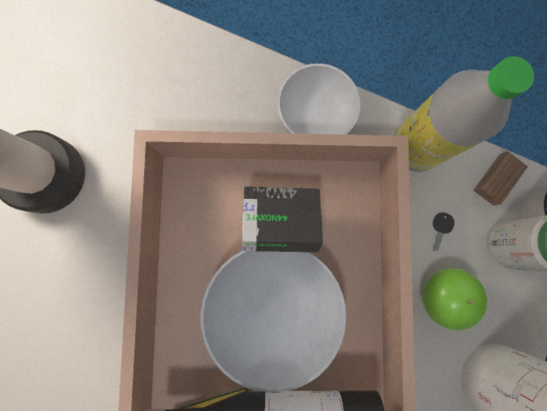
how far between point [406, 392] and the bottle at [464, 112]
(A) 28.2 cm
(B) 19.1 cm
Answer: A
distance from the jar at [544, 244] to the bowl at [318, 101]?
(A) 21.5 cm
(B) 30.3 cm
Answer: B
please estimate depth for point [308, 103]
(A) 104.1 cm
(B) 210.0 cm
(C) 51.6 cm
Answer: C
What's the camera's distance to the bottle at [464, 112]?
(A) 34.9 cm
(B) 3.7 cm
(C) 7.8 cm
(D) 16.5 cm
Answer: A
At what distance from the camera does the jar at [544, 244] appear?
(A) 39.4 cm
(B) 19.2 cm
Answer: A
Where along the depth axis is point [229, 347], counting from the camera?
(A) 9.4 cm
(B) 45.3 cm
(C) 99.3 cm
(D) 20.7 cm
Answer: B
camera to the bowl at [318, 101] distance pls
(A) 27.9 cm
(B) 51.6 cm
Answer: B
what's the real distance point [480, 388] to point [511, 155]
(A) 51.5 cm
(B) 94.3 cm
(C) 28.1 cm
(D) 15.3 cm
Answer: C
